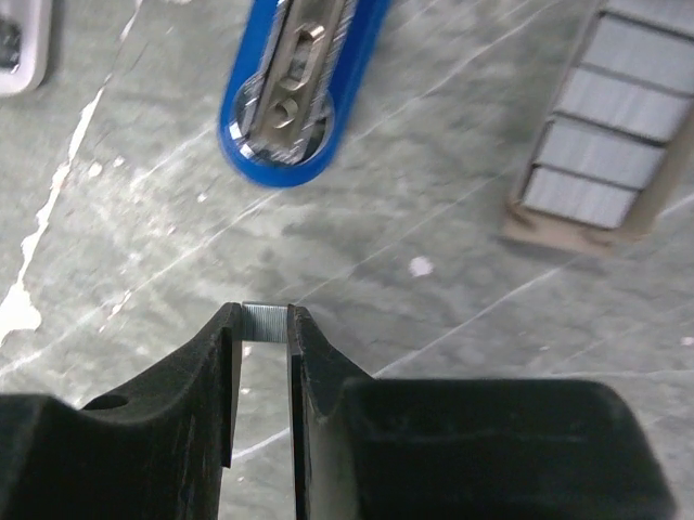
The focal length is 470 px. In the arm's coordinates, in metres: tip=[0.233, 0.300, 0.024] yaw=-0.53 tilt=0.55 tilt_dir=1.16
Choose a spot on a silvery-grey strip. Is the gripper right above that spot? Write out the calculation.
Silvery-grey strip: at (587, 151)
Where the gripper would land: (271, 295)
Error right in the image ≈ 0.095 m
Error up in the image ≈ 0.051 m
Image right, in the arm's axes = (cos(yaw), sin(yaw)) = (cos(-0.53), sin(-0.53)) = (0.863, -0.506)
Image up, in the arm's axes = (-sin(yaw), cos(yaw)) = (0.506, 0.863)
Move = error right · image right + error up · image up = 0.095 · (0.863, -0.506) + 0.051 · (0.506, 0.863) = (0.108, -0.004) m
Target = tip + move = (0.233, 0.300) + (0.108, -0.004) = (0.341, 0.296) m
Length of the move = √(0.108² + (-0.004)²) = 0.108 m
Lined up (within 0.02 m)? 0.108 ≥ 0.02, so no
